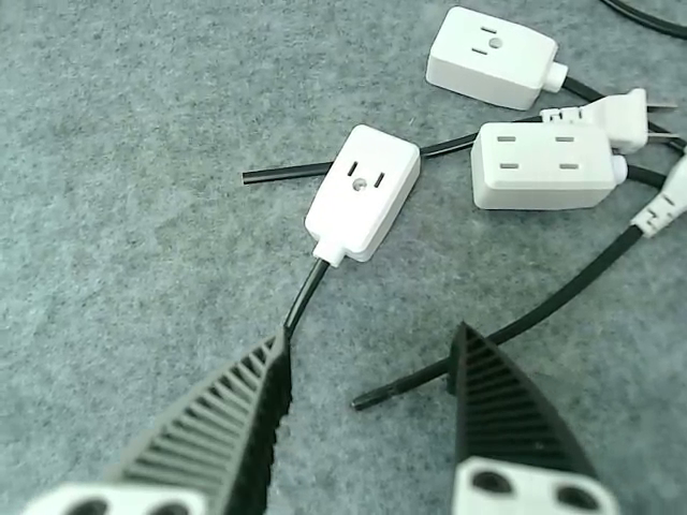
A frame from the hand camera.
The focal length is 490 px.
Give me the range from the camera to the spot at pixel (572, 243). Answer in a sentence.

In this image, the depth of the spot at pixel (572, 243) is roughly 18.8 centimetres.

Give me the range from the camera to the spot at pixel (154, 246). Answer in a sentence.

In this image, the depth of the spot at pixel (154, 246) is roughly 20.4 centimetres.

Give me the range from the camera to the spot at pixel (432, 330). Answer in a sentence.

In this image, the depth of the spot at pixel (432, 330) is roughly 18.2 centimetres.

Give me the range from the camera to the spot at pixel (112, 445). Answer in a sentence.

In this image, the depth of the spot at pixel (112, 445) is roughly 18.6 centimetres.

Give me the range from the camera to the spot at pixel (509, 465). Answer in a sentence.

In this image, the depth of the spot at pixel (509, 465) is roughly 8.7 centimetres.

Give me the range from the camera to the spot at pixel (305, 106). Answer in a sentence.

In this image, the depth of the spot at pixel (305, 106) is roughly 21.5 centimetres.

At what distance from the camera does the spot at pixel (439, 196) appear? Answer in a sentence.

The camera is separated from the spot at pixel (439, 196) by 19.6 centimetres.

